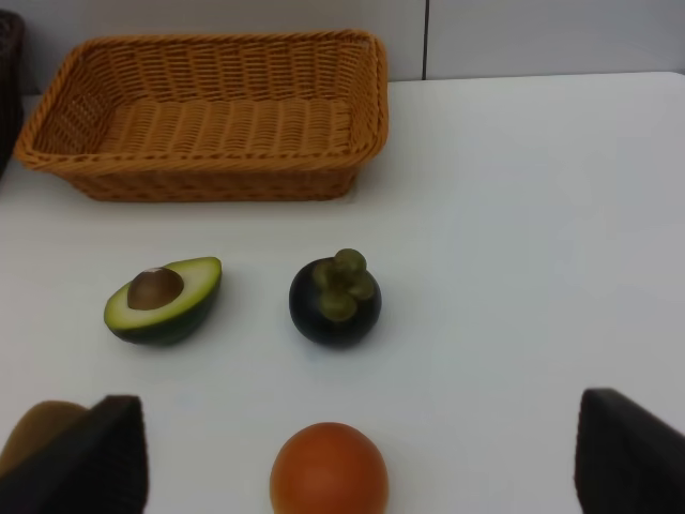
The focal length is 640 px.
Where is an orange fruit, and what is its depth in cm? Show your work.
Position in the image: (326, 473)
Edges: (272, 468), (385, 468)
Span in pixels = 385 − 272 = 113 px
True span ≈ 6.2 cm
Distance from the camera = focal length × true span ÷ span in pixels = 640 × 6.2 ÷ 113 = 35.1 cm
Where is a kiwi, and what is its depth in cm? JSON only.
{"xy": [33, 426], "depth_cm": 36.9}
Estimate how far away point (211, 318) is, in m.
0.48
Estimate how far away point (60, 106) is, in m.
0.58
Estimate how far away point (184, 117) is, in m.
0.66
